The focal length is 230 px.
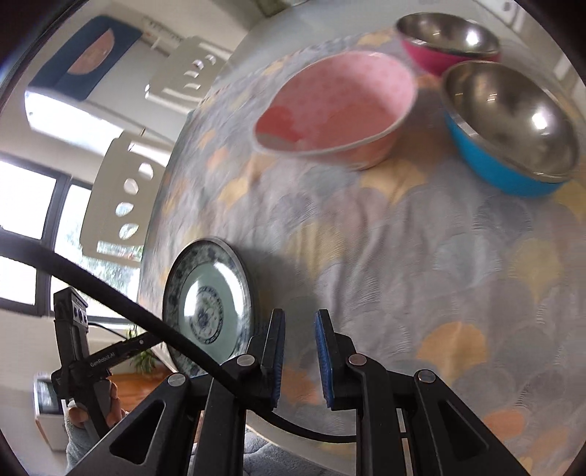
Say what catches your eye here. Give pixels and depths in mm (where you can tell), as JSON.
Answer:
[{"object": "pink bowl", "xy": [337, 106], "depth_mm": 193}, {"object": "blue steel-lined bowl", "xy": [513, 128]}, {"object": "magenta steel-lined bowl", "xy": [447, 40]}]

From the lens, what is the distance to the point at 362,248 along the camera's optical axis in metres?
0.174

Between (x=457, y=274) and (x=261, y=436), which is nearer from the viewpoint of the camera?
(x=457, y=274)

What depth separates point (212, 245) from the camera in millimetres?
248

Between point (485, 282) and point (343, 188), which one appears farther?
point (343, 188)

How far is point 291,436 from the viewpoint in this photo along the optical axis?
6.73 inches

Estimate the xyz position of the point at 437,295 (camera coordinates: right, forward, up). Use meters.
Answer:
(0.104, 0.138, -0.027)

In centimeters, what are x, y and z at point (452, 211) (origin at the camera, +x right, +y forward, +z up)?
(12.2, 13.9, 3.6)

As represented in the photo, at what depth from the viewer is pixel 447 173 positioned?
0.144m

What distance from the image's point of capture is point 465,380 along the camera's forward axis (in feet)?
0.365

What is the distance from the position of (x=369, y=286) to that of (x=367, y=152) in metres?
0.099

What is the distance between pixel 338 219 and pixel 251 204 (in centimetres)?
10.9

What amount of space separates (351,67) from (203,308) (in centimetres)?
32.0

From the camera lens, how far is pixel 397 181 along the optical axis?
0.167m

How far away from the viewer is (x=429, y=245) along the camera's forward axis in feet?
0.481

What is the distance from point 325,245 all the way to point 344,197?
0.151ft

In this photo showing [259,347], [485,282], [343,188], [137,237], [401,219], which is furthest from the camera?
[137,237]

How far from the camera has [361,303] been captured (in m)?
0.168
